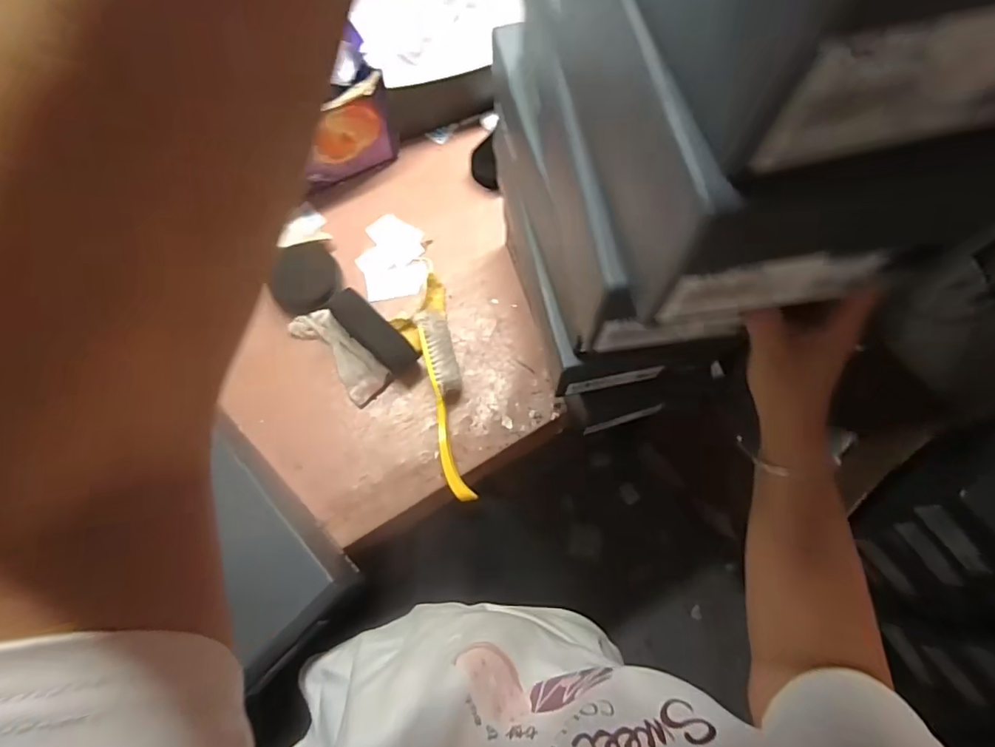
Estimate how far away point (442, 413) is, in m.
0.608
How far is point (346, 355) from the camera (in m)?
0.654
